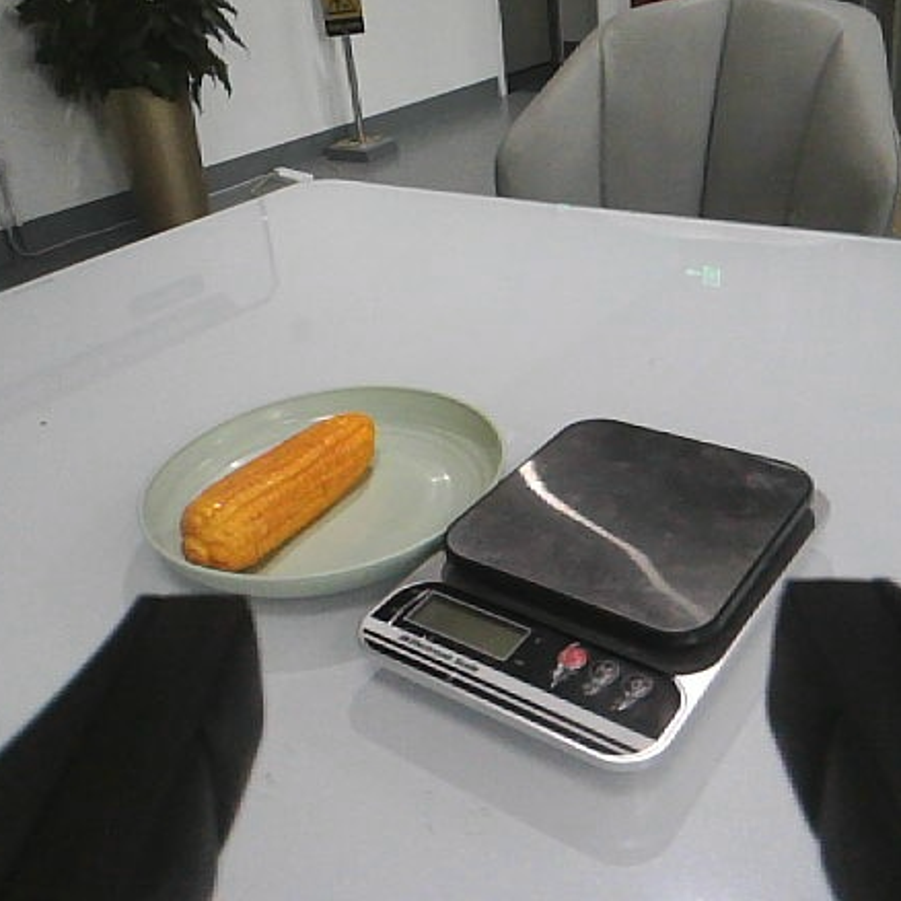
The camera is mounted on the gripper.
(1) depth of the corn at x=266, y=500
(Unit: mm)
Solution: Roughly 510 mm.
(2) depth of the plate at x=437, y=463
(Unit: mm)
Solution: Roughly 587 mm.
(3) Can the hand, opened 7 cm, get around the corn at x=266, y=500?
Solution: yes
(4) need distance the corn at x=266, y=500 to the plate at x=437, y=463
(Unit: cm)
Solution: About 11.3 cm, straight-line.
